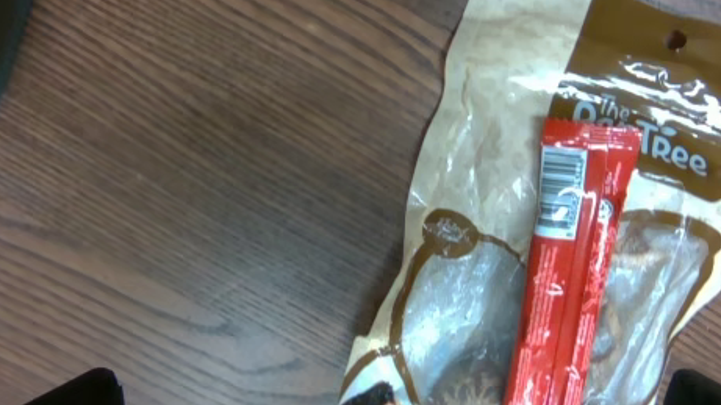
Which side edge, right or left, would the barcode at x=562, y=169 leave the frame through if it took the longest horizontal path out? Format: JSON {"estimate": "left"}
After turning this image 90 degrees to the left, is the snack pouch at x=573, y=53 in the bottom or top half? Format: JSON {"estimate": "top"}
